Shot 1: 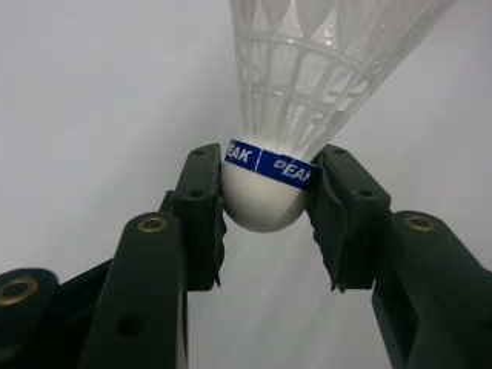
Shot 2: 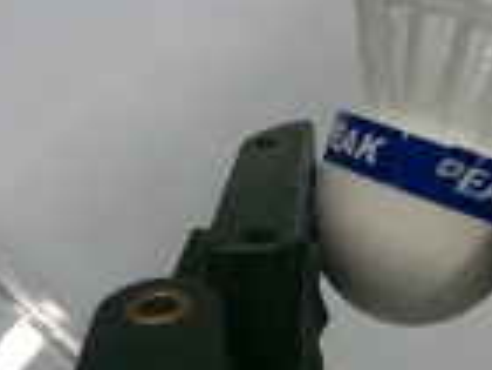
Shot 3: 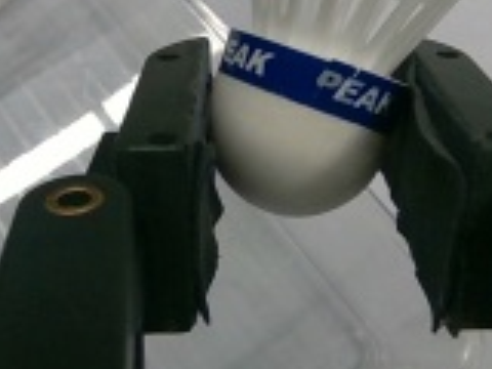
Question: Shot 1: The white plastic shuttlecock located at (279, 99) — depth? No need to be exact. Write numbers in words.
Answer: four inches

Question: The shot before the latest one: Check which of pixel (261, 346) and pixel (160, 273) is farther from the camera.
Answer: pixel (160, 273)

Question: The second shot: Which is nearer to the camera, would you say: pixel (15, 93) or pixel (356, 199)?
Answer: pixel (356, 199)

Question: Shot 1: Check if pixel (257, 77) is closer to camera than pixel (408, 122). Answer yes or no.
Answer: yes

